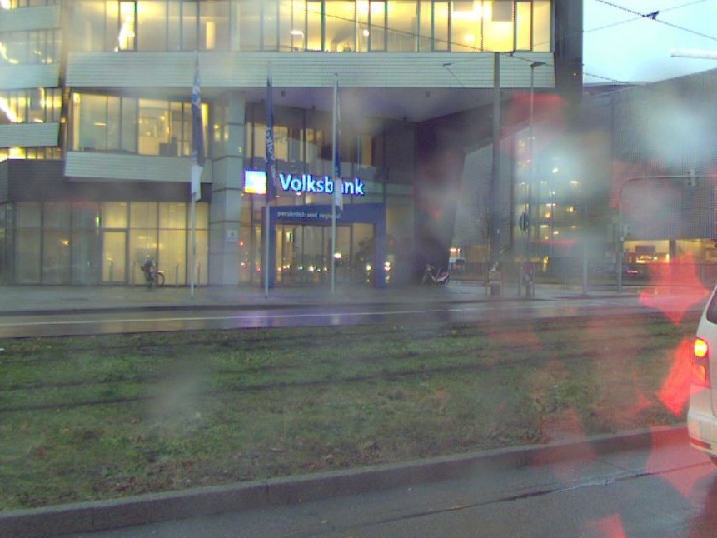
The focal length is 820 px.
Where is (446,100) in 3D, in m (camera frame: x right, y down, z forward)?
(4.18, -7.68, 38.55)

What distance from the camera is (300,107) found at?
3982 centimetres

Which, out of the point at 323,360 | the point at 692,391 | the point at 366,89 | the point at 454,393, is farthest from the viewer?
the point at 366,89

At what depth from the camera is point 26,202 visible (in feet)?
126

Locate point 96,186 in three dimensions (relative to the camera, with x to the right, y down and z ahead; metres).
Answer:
(-12.03, -3.64, 37.73)

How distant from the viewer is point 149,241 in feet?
125

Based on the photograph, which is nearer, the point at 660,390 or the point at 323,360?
the point at 660,390

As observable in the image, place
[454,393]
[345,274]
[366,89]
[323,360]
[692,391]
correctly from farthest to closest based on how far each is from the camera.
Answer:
1. [345,274]
2. [366,89]
3. [323,360]
4. [454,393]
5. [692,391]

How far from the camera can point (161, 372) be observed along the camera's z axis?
9387 millimetres

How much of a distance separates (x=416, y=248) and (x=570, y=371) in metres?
33.8

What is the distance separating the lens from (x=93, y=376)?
9.17 meters

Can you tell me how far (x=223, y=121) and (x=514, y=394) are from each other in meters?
29.8

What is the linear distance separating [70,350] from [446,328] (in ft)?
22.8

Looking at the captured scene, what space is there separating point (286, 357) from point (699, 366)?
6552 millimetres

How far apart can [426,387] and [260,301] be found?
47.2 ft

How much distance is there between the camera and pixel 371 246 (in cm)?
3920

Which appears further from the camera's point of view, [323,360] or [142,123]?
[142,123]

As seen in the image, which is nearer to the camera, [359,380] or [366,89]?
[359,380]

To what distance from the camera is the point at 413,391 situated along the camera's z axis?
802cm

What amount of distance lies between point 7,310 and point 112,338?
20.2ft

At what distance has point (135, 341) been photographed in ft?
42.7

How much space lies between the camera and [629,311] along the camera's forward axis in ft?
70.6

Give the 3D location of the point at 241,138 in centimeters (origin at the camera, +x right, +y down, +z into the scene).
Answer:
(-599, -640, 4197)
